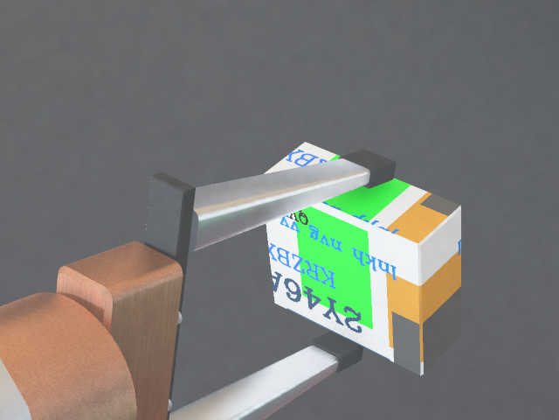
<question>the depth at pixel x=24, y=380?</question>
<answer>Roughly 15.4 in.</answer>
<question>the depth at the box at x=372, y=266?</question>
<answer>Roughly 21.0 in.</answer>
<question>the depth at pixel x=32, y=381?</question>
<answer>Roughly 15.4 in.</answer>
<question>the depth at pixel x=508, y=143?</question>
<answer>Roughly 68.6 in.</answer>
<question>the depth at pixel x=44, y=94?</question>
<answer>Roughly 67.5 in.</answer>
<question>the depth at pixel x=253, y=416?</question>
<answer>Roughly 20.4 in.</answer>
<question>the depth at pixel x=535, y=350?</question>
<answer>Pixel x=535, y=350 sits about 66.1 in away.</answer>
